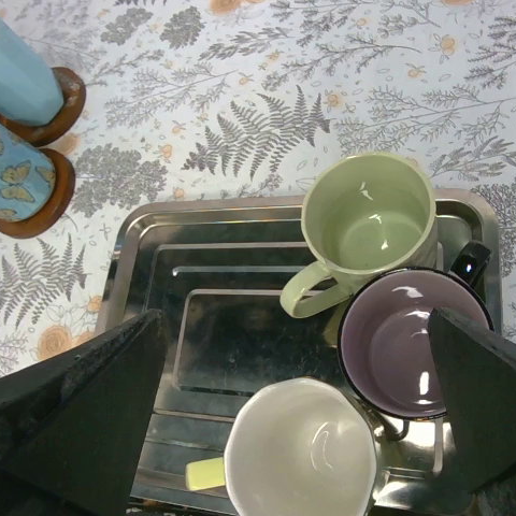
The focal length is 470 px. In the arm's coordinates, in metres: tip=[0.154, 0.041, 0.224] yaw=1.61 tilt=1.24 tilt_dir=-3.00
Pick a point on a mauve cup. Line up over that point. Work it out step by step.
Mauve cup: pixel (385, 352)
Spot straight below the gripper: (380, 379)
Gap right in the picture ≈ 0.002 m
Gap up in the picture ≈ 0.022 m
Picture right, in the arm's axes = (cos(yaw), sin(yaw)) = (cos(1.61), sin(1.61)) = (-0.039, 0.999)
Picture up, in the arm's axes = (-sin(yaw), cos(yaw)) = (-0.999, -0.039)
Move = gap right × picture right + gap up × picture up = 0.002 × (-0.039, 0.999) + 0.022 × (-0.999, -0.039) = (-0.022, 0.001) m
New position = tip + move = (0.154, 0.041) + (-0.022, 0.001) = (0.132, 0.042) m
Distance to move = √((-0.022)² + 0.001²) = 0.022 m
Lined up before moving (within 0.02 m)? 0.022 ≥ 0.02, so no
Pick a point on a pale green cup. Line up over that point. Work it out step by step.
Pale green cup: pixel (370, 231)
Spot straight below the gripper: (380, 379)
Gap right in the picture ≈ -0.006 m
Gap up in the picture ≈ 0.122 m
Picture right, in the arm's axes = (cos(yaw), sin(yaw)) = (cos(1.61), sin(1.61)) = (-0.039, 0.999)
Picture up, in the arm's axes = (-sin(yaw), cos(yaw)) = (-0.999, -0.039)
Move = gap right × picture right + gap up × picture up = -0.006 × (-0.039, 0.999) + 0.122 × (-0.999, -0.039) = (-0.122, -0.011) m
New position = tip + move = (0.154, 0.041) + (-0.122, -0.011) = (0.032, 0.030) m
Distance to move = √((-0.122)² + (-0.011)²) = 0.122 m
Lined up before moving (within 0.02 m)? 0.122 ≥ 0.02, so no
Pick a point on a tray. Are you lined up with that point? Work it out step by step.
Tray: pixel (209, 257)
Spot straight below the gripper: (380, 379)
Gap right in the picture ≈ -0.157 m
Gap up in the picture ≈ 0.120 m
Picture right, in the arm's axes = (cos(yaw), sin(yaw)) = (cos(1.61), sin(1.61)) = (-0.039, 0.999)
Picture up, in the arm's axes = (-sin(yaw), cos(yaw)) = (-0.999, -0.039)
Move = gap right × picture right + gap up × picture up = -0.157 × (-0.039, 0.999) + 0.120 × (-0.999, -0.039) = (-0.114, -0.162) m
New position = tip + move = (0.154, 0.041) + (-0.114, -0.162) = (0.040, -0.121) m
Distance to move = √((-0.114)² + (-0.162)²) = 0.198 m
Lined up (within 0.02 m)? 0.198 ≥ 0.02, so no
